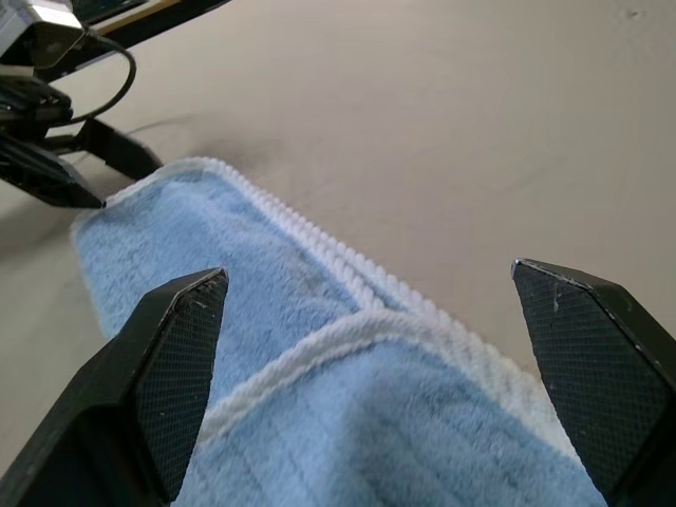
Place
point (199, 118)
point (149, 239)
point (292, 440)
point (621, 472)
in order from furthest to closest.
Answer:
point (199, 118) > point (149, 239) > point (292, 440) > point (621, 472)

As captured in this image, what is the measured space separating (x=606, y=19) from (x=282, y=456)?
0.345 m

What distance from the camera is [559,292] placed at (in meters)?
0.082

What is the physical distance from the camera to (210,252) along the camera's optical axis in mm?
205

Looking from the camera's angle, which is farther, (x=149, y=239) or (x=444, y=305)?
(x=149, y=239)

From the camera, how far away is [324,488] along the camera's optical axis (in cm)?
11.9

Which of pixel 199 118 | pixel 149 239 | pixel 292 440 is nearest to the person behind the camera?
pixel 292 440

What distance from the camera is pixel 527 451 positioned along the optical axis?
0.113 metres

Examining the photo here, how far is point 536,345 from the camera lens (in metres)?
0.092

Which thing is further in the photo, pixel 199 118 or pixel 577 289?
pixel 199 118

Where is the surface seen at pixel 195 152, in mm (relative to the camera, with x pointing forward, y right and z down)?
(300, -98, -73)

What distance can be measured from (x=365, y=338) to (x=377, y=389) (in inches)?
0.78

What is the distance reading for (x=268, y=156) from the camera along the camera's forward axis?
272mm

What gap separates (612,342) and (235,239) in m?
0.170

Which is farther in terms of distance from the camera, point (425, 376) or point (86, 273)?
point (86, 273)

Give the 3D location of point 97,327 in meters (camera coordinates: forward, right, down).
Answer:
(0.204, -0.116, 0.037)

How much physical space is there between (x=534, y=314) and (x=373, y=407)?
0.202ft

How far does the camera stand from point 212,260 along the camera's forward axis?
0.203 metres

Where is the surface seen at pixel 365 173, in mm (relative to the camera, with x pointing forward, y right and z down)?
(233, 19, -44)

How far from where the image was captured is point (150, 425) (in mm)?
62

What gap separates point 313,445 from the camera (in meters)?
0.128

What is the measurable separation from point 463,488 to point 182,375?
8.4 cm
